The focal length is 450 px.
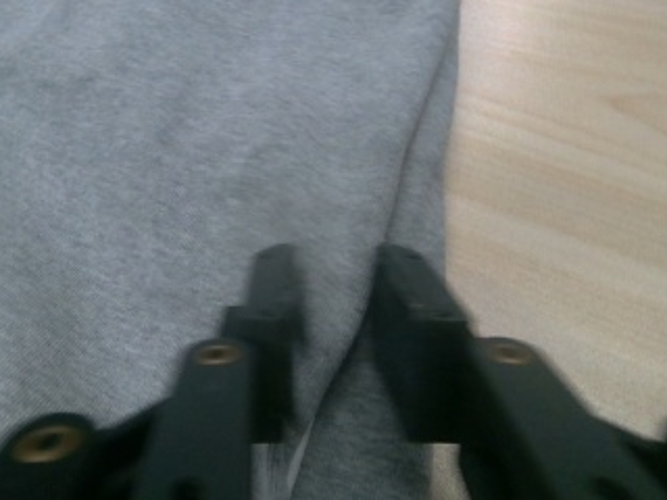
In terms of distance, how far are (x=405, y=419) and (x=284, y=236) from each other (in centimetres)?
4.9

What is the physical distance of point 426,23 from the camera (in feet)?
0.525

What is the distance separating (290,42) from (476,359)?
0.439ft

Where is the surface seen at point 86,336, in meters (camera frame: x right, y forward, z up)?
(-0.054, 0.095, -0.019)

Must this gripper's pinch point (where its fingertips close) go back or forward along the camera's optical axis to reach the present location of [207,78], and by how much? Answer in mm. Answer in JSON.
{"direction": "forward", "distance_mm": 40}

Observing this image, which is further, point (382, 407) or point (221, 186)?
point (221, 186)

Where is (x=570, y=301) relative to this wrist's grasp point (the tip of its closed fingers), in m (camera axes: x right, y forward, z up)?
(0.062, 0.009, -0.007)

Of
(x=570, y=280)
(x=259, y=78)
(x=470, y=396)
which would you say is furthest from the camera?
(x=259, y=78)

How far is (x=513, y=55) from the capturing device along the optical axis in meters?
0.160

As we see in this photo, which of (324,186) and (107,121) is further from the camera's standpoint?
(107,121)

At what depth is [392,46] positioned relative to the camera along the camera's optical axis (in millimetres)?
150

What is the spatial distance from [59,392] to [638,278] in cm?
14.2

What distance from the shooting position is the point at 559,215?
13.3 cm

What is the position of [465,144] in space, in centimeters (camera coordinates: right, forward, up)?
(4.1, 14.5, 3.3)

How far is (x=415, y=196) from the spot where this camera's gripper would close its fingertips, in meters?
0.029

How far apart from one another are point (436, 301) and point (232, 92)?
0.341 feet

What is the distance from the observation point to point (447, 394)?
0.074 metres

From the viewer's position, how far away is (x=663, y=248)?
5.04 inches

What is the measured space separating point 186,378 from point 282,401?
0.020m

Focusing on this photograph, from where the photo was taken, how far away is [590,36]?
0.163m

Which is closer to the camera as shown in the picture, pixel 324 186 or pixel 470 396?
pixel 470 396

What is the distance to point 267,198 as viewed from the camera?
0.373 ft

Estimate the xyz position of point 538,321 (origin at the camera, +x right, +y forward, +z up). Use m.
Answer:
(0.052, 0.120, -0.018)

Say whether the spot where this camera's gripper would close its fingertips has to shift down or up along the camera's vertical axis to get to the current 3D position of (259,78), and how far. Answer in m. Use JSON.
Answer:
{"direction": "up", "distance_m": 0.064}

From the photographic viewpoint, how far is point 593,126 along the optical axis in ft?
0.480

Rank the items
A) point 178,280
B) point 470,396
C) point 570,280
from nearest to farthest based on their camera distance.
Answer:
point 470,396 → point 178,280 → point 570,280

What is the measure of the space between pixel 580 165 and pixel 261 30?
0.117 meters
